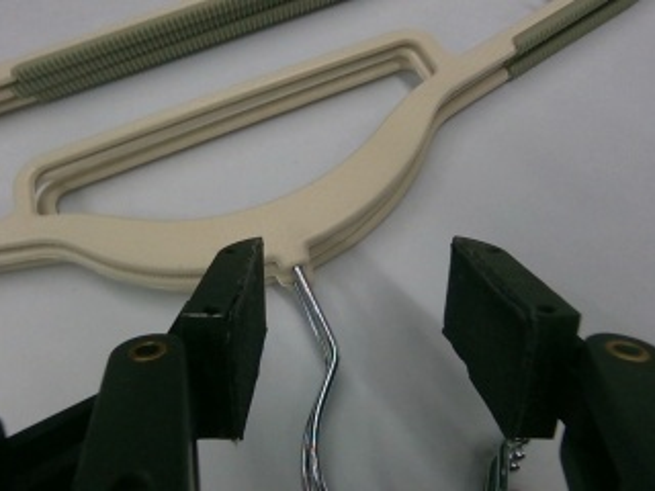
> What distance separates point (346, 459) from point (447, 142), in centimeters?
10.8 cm.
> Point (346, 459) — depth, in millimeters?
114 mm.
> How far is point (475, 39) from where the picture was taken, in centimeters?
17.9 cm.
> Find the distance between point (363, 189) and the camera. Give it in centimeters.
14.1 cm.
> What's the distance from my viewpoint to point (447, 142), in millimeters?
157 mm.
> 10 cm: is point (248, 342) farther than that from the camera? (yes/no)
No.
